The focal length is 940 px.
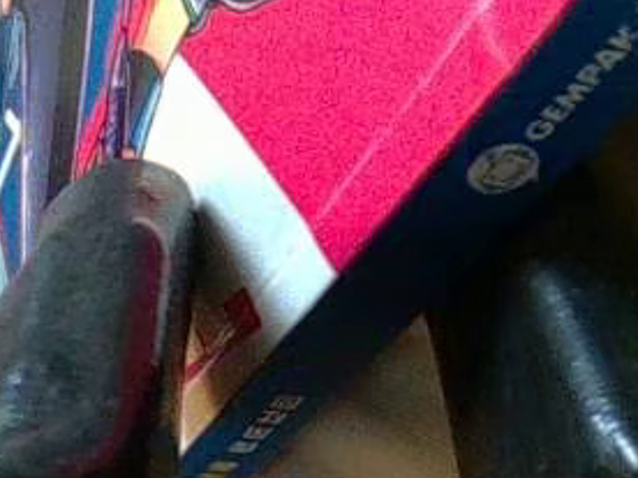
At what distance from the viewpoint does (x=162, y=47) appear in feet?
0.34

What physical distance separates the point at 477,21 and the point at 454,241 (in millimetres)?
17

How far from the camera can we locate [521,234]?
0.235 feet

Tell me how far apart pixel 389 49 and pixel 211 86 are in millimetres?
28

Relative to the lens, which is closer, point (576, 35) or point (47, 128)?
point (576, 35)

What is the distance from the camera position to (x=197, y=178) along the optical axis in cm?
9.5

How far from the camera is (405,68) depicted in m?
0.07

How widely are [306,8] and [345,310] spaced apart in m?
0.03

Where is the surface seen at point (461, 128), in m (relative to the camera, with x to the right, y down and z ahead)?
(0.010, -0.007, 0.064)

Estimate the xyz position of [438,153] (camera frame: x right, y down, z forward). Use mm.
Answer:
(8, -6, 66)

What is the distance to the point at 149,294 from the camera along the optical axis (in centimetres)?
6.7

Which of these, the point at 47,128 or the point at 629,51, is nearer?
the point at 629,51

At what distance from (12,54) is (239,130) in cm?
7.5

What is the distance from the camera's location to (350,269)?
0.241ft

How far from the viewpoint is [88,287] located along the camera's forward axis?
6.6cm

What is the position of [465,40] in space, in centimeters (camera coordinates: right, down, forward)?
(1.0, -1.4, 6.5)

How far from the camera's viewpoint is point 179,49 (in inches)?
3.96

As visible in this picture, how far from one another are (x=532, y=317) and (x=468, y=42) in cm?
1.9

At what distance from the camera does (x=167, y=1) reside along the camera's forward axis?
104 mm

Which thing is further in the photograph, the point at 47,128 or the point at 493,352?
the point at 47,128
